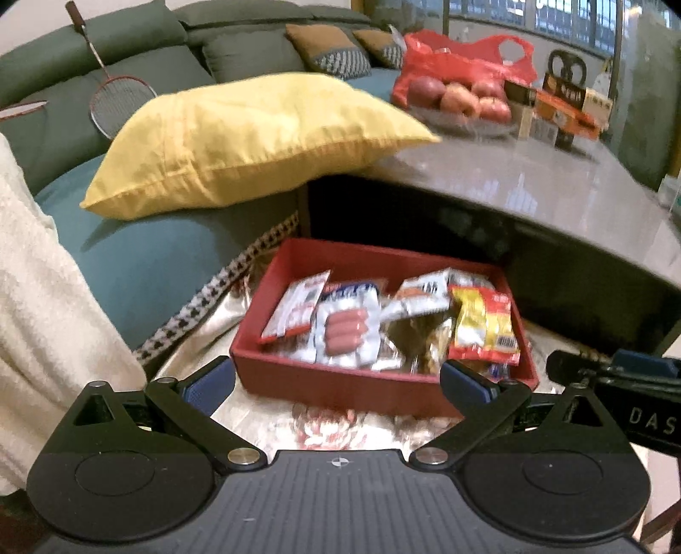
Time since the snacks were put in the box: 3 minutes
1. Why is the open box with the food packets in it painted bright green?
The open box holding the packets is actually red, not green.
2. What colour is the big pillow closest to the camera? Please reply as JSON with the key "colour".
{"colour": "yellow"}
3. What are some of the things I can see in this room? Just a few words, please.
Sofa, pillows, rackets, fruit, table, box of packaged food
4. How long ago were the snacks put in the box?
The snacks were put in the box 3 minutes ago.
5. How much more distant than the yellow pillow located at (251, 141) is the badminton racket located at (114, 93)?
25.2 centimeters
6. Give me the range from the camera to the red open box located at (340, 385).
27.1 centimeters
